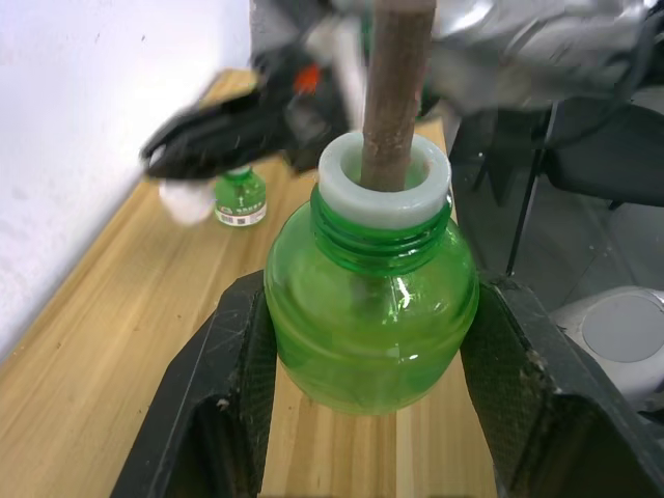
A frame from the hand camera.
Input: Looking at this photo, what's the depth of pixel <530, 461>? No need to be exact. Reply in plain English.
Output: The camera sees pixel <530, 461> at a depth of 6 centimeters.
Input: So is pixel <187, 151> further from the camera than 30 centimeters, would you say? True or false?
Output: False.
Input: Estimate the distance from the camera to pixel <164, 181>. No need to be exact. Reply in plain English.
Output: Along the camera's viewing axis, pixel <164, 181> is 21 centimeters out.
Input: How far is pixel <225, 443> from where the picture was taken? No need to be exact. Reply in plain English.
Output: Judging by eye, pixel <225, 443> is 6 centimeters from the camera.
